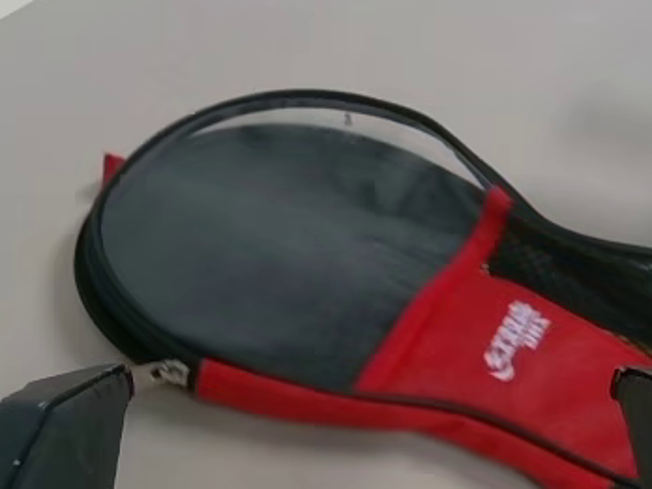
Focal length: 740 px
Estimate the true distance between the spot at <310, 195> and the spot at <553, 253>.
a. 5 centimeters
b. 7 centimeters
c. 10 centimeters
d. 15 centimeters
c
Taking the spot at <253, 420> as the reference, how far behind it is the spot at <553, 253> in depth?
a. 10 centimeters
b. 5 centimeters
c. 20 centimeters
b
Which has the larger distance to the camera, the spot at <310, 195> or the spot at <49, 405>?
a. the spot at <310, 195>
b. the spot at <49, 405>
a
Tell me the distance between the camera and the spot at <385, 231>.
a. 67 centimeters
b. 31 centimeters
b
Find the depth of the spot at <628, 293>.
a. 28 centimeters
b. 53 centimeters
a
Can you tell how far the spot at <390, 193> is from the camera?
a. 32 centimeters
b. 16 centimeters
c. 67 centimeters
a
